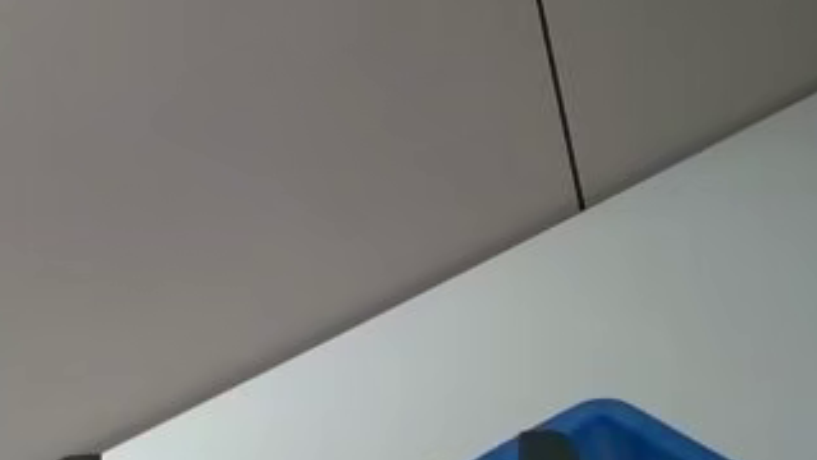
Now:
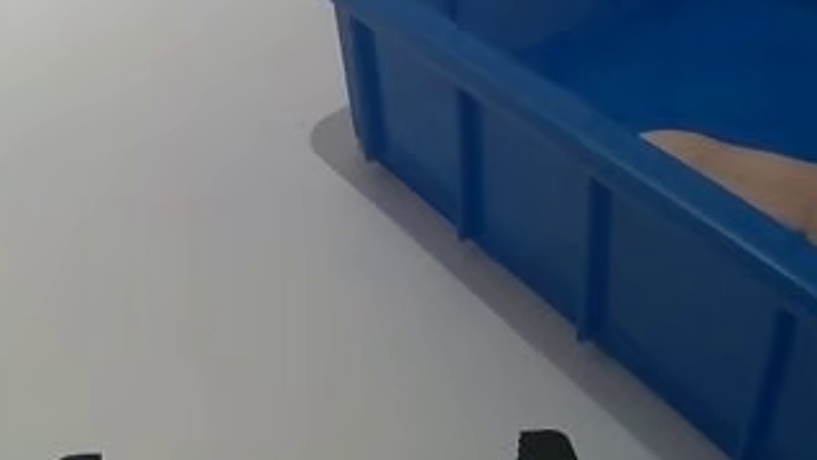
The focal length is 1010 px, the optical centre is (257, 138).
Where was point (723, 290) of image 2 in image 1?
out of view
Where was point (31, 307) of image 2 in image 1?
out of view
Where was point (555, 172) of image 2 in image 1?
out of view
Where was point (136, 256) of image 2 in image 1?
out of view
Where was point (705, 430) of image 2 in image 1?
out of view
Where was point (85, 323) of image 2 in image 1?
out of view
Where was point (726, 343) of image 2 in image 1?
out of view
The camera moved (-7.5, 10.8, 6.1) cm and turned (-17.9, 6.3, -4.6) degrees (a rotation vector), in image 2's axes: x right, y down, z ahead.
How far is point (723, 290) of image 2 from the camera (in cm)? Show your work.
In image 1: out of view, so can't triangulate
Depth: about 19.6 cm
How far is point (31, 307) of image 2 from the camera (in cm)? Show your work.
In image 1: out of view, so can't triangulate
Depth: about 29.7 cm
